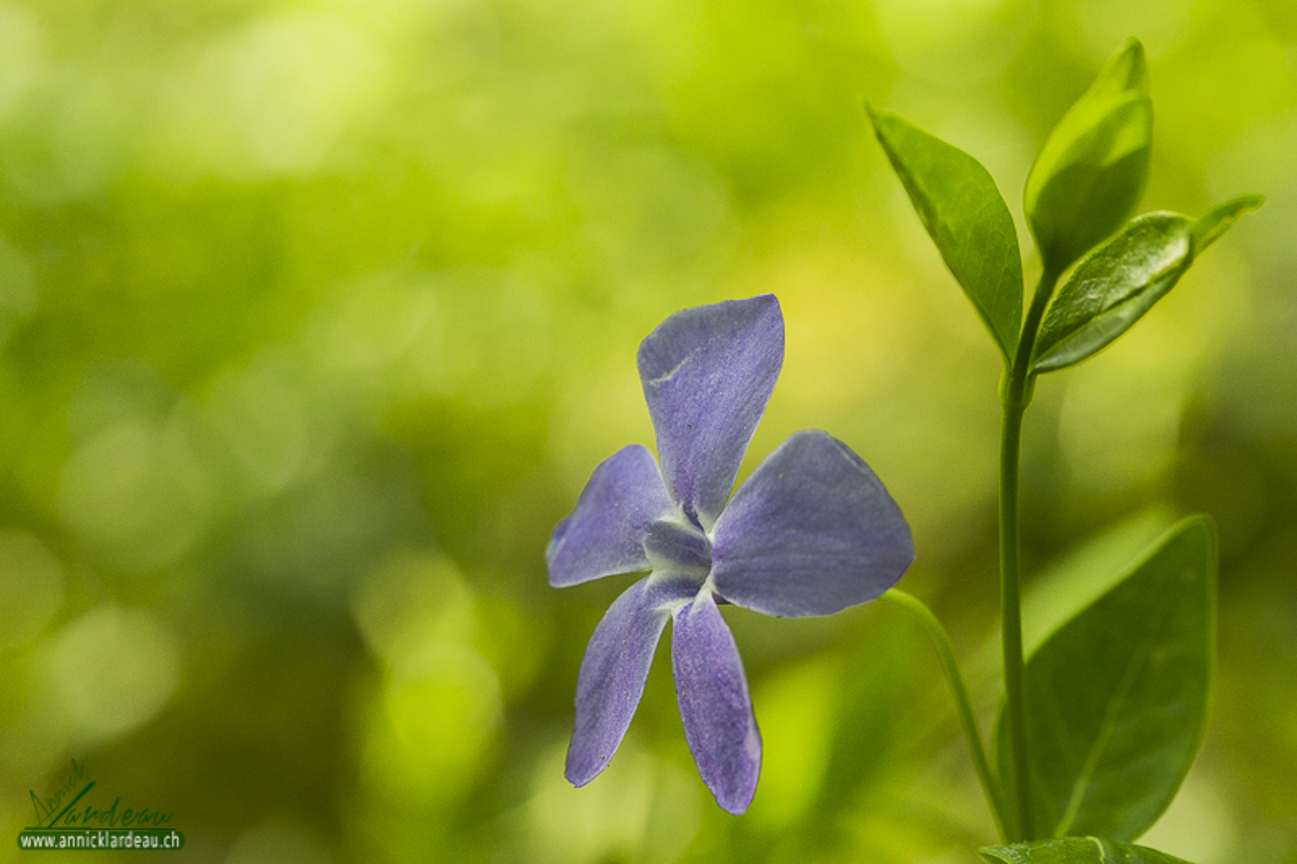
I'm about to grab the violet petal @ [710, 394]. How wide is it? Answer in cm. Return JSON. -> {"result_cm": 0.7}
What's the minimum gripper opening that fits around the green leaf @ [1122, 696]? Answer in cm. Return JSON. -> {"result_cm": 1.3}
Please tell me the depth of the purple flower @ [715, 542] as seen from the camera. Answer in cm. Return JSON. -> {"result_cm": 6.2}
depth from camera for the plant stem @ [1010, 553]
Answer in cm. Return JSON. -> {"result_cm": 5.9}
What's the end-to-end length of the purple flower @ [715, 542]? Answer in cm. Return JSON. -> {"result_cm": 2.9}
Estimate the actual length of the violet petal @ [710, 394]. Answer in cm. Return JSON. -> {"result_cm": 1.3}
